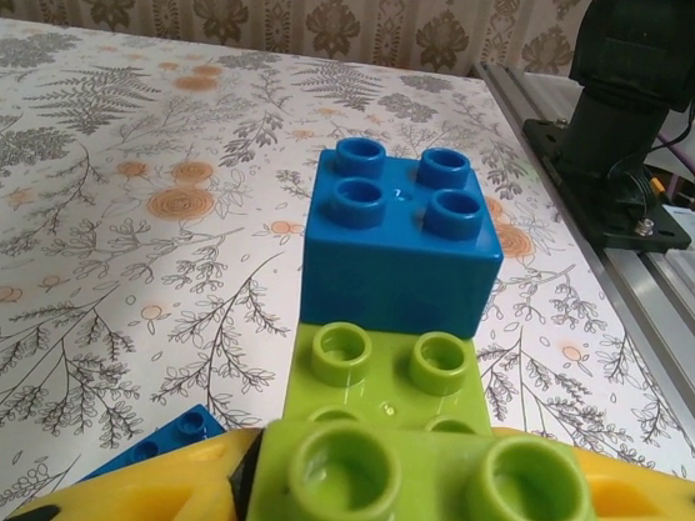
Point to a green brick. Don't guess: give "not visible" if it isn't shown. Answer: (411, 490)
What's the z-distance of the spot at (51, 59) from the camera? Answer in inches. Leave out the unit. Answer: 19.0
Range to the small blue brick seen at (168, 436)? Answer in inches. Leave out the unit. Don't guess: give "not visible" if it isn't shown. Answer: 6.2
Can the camera see the blue square brick right now? (yes/no) Answer: yes
ok so the spot at (638, 385) and the spot at (119, 18), which one is further away from the camera in this shot Answer: spot at (119, 18)
